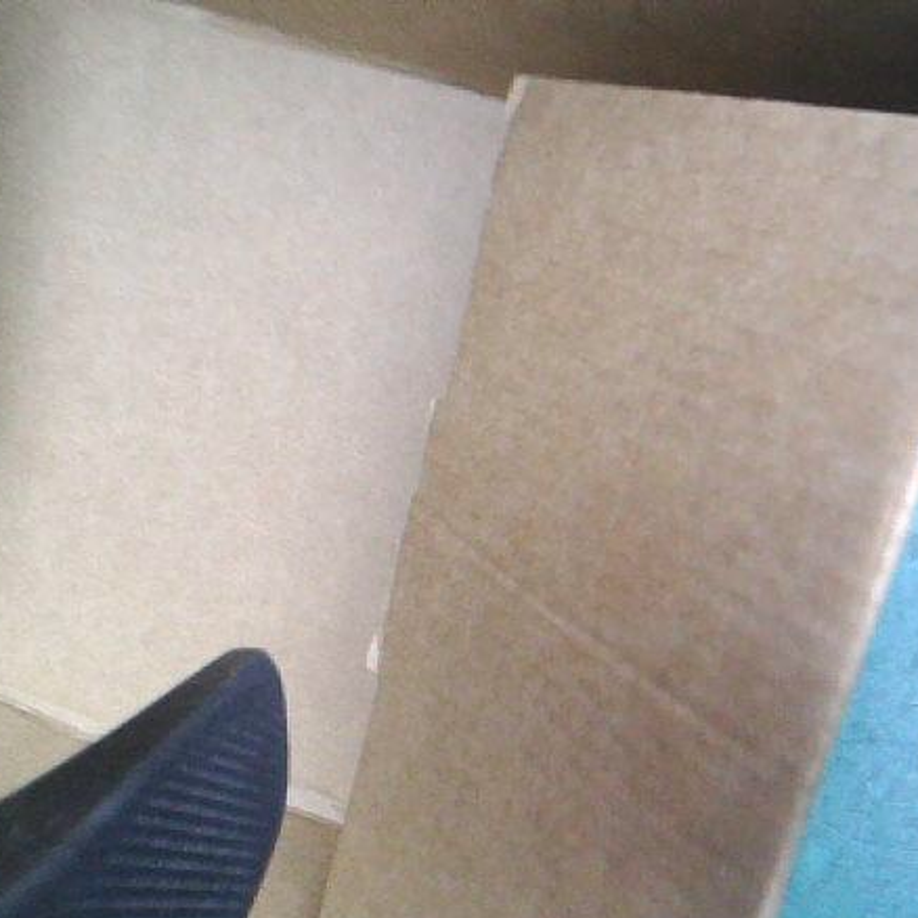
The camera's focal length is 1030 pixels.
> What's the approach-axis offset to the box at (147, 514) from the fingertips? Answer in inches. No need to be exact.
6 inches.
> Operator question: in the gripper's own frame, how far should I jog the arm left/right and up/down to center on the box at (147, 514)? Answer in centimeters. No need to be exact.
Left 12 centimeters; down 4 centimeters.
